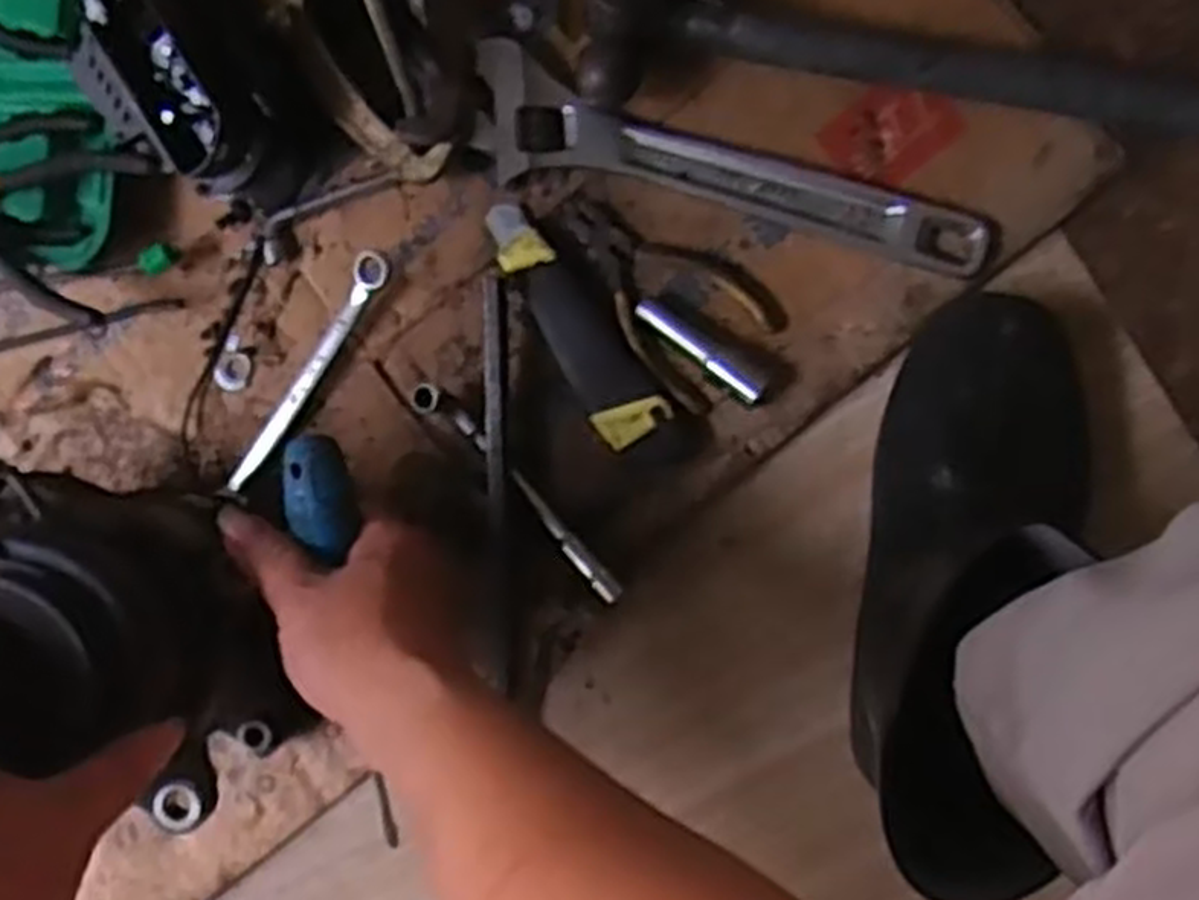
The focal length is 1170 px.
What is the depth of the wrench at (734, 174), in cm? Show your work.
Edges: (478, 69), (987, 263)
Actual size parallel to the image plane ≈ 27.8 cm
Size in pixels = √((987 − 478)² + (263 − 69)²) = 545 px
Depth = focal length × actual size / size in pixels = 1170 × 27.8 / 545 = 59.7 cm
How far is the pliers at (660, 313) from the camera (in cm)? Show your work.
Edges: (565, 215), (777, 372)
Actual size parallel to the image plane ≈ 13.6 cm
Size in pixels = √((777 − 565)² + (372 − 215)²) = 264 px
Depth = focal length × actual size / size in pixels = 1170 × 13.6 / 264 = 60.3 cm
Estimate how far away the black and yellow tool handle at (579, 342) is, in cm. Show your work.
Edges: (500, 202), (644, 438)
Actual size parallel to the image plane ≈ 14.3 cm
Size in pixels = √((644 − 500)² + (438 − 202)²) = 276 px
Depth = focal length × actual size / size in pixels = 1170 × 14.3 / 276 = 60.6 cm
